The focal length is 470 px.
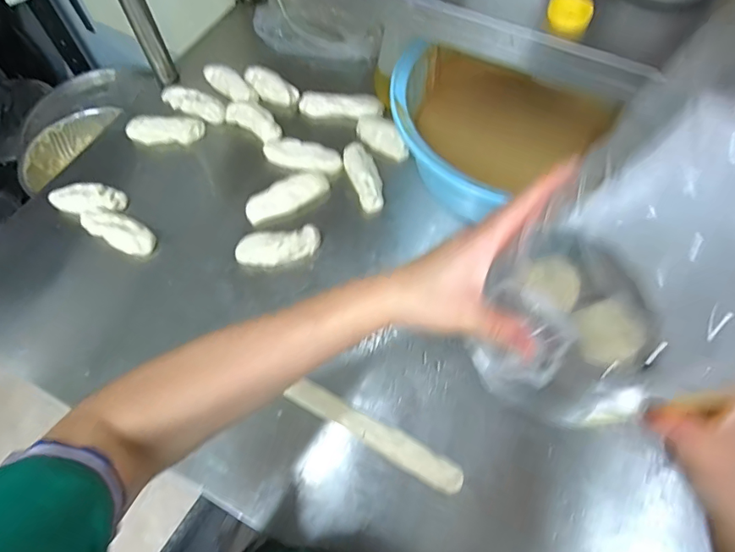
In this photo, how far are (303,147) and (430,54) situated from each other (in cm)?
24.0

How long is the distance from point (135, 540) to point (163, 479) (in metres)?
0.17

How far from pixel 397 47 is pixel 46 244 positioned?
0.60 meters

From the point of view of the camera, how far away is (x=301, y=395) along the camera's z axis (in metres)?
0.58

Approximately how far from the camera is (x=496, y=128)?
2.422ft

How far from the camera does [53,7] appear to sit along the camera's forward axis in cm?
129.3

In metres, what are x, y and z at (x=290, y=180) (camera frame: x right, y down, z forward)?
(-0.117, -0.144, 0.715)

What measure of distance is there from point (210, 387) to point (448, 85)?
2.003ft

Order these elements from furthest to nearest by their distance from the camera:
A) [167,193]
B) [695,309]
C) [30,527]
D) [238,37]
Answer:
[167,193], [238,37], [695,309], [30,527]

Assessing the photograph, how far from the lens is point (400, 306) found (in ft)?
1.06

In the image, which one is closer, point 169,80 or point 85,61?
point 169,80

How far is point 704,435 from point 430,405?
1.084 ft

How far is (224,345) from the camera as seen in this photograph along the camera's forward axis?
0.33 meters

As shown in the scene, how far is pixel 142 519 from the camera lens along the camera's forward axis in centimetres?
134.7

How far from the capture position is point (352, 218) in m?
0.74

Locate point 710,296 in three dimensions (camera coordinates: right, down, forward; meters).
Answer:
(0.230, 0.014, 0.316)

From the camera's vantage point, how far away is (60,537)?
221mm

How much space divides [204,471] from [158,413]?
0.936 ft

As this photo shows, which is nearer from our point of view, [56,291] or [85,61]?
[85,61]

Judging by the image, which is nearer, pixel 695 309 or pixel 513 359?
pixel 695 309

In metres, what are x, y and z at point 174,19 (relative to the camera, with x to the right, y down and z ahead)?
(-0.430, -0.572, 1.051)

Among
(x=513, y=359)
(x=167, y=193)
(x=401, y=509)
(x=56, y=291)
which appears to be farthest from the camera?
(x=56, y=291)

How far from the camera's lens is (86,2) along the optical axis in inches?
51.89
